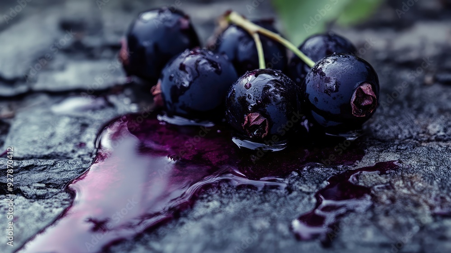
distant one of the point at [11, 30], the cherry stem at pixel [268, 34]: point at [11, 30]
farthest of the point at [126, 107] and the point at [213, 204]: point at [126, 107]
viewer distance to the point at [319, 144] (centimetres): 9
